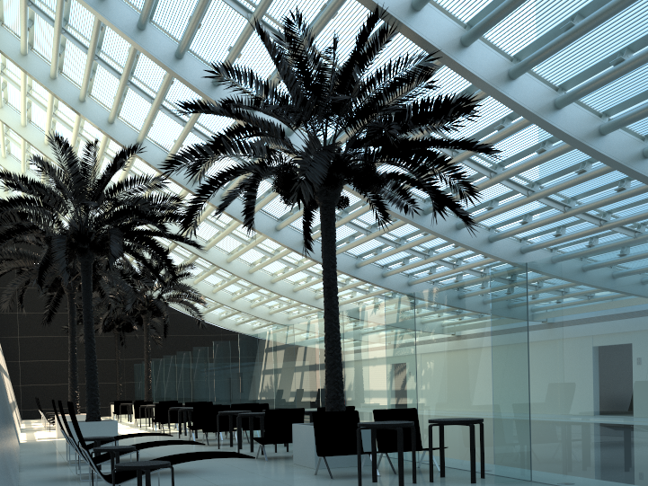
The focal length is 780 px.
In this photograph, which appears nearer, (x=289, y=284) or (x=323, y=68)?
(x=323, y=68)

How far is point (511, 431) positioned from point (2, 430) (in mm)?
6568

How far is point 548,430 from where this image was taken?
907cm

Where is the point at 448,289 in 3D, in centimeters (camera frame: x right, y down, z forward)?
(178, 68, 1140)

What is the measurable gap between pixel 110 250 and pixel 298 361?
15.7 ft

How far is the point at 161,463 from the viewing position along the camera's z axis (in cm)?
744

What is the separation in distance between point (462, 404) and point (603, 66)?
5.88m

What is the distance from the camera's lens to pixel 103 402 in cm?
3961

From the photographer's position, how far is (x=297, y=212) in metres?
22.9

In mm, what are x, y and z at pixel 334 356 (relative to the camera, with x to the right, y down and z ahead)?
(176, 1747, 12186)

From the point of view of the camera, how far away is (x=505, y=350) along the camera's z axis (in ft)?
31.0

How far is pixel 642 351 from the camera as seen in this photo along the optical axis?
789cm

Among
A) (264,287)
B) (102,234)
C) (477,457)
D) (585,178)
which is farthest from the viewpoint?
(264,287)

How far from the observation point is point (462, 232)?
20.0m

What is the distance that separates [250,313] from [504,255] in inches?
721

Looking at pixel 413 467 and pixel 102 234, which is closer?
pixel 413 467

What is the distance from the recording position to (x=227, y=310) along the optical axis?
39441 millimetres

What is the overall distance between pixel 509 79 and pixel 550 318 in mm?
5552

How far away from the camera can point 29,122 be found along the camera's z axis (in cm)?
2870

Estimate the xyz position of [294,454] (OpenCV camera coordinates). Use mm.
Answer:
(-457, 3324, 12131)

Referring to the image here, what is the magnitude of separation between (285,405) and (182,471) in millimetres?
5813

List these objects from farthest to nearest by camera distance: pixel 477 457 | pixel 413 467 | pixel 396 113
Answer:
pixel 396 113 > pixel 477 457 > pixel 413 467
